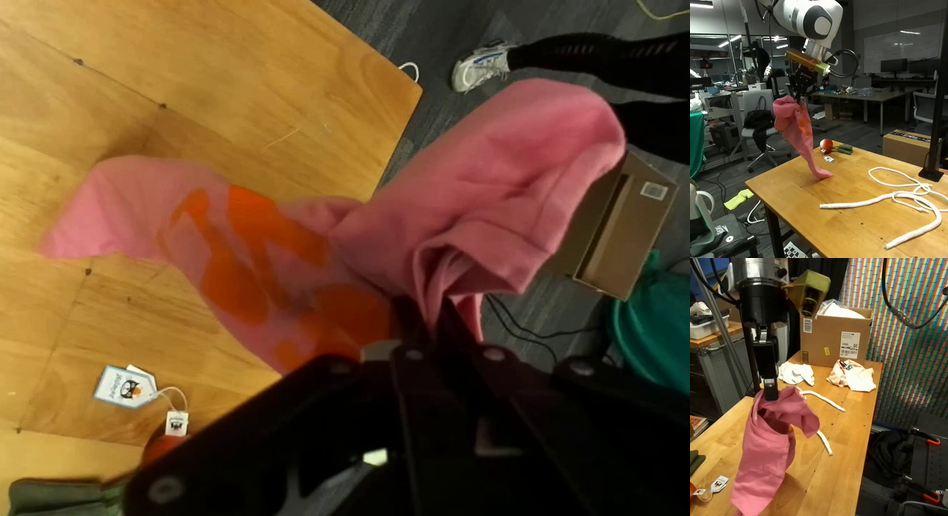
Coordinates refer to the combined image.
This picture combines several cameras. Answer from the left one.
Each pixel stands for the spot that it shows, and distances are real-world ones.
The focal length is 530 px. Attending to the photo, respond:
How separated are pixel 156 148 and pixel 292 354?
0.33m

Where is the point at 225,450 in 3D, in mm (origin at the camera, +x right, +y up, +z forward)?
(-21, -34, 93)

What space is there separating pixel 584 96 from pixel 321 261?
9.2cm

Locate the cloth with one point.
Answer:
[269,264]

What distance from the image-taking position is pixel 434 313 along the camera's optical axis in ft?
0.51

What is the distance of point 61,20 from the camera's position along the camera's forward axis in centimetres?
38.5

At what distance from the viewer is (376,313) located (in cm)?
16.7

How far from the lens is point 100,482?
494 millimetres

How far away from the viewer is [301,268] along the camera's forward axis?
0.18 metres

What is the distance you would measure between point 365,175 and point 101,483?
399mm

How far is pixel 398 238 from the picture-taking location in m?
0.16

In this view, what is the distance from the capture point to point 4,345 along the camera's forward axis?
0.42 meters

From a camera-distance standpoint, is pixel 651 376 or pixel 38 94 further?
pixel 651 376

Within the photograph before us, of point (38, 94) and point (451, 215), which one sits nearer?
point (451, 215)

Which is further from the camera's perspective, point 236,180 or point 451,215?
point 236,180

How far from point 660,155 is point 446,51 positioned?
0.63m

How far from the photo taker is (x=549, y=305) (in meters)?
2.06

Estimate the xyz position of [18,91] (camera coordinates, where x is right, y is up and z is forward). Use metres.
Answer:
(-0.241, 0.123, 0.382)
